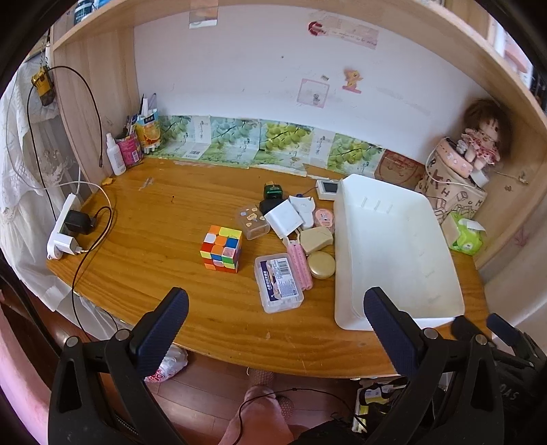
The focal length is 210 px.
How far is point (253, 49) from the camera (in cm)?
38.4
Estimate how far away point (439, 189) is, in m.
0.446
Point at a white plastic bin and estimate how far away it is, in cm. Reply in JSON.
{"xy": [390, 243], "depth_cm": 43.0}
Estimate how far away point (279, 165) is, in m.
0.568
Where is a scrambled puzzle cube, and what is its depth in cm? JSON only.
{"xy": [221, 246], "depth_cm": 32.0}
